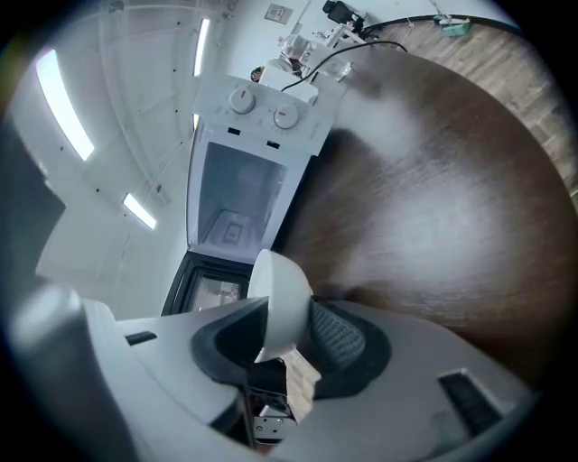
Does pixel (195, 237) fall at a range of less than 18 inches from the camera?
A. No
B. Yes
B
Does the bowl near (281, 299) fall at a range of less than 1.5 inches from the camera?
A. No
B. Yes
A
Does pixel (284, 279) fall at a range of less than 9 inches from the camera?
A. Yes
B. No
A
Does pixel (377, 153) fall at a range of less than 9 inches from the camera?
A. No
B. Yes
B
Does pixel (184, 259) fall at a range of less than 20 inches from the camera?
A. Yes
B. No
A
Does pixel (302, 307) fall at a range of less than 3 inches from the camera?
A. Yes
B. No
B
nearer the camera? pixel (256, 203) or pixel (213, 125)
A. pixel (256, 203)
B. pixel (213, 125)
B
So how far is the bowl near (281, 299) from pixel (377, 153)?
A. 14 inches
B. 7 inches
B
